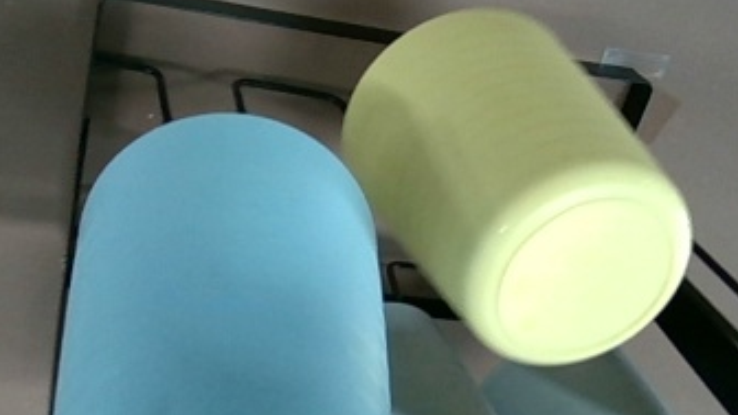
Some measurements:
**If a lamp at the camera lit two equally pale objects, which would get less light, the blue cup seen at (209,391) or the yellow cup seen at (519,185)?**
the yellow cup

**If this photo were printed on thin paper and viewed through the back against a light, would the blue cup seen at (209,391) appear to the right or left of the yellow cup seen at (519,185)?**
right

**If the arm swaps the places of the yellow cup seen at (519,185) and the blue cup seen at (209,391), which way does the blue cup seen at (209,391) travel in the image, right or left?**
right

